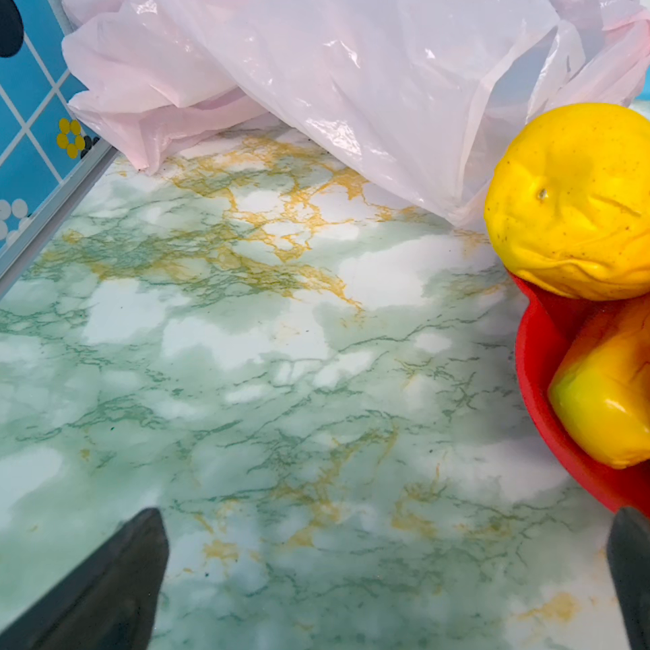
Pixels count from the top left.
> Which answer, right or left, is the true side of the gripper where the rounded yellow fruit at (x=591, y=200) sits in the camera view?
right
> If I tell the robot to shift its gripper leftward in the camera frame, will that help it reach the rounded yellow fruit at (x=591, y=200)?
no
